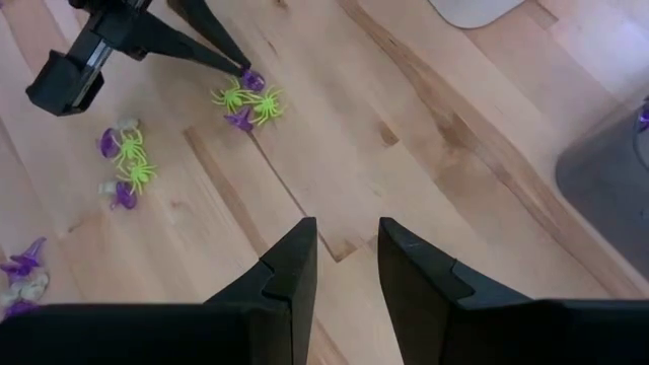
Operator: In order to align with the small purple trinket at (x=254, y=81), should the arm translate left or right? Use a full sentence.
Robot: In this image, the small purple trinket at (x=254, y=81) sits on the gripper's left.
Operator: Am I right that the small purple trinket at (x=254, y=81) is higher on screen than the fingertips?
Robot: Yes.
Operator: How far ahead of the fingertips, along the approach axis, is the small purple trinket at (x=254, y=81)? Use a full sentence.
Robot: Along the tool axis, the small purple trinket at (x=254, y=81) sits beyond the tool tip by 17.4 centimetres.
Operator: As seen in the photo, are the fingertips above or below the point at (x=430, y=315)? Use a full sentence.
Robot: The fingertips appear above the point at (x=430, y=315) in the photo.
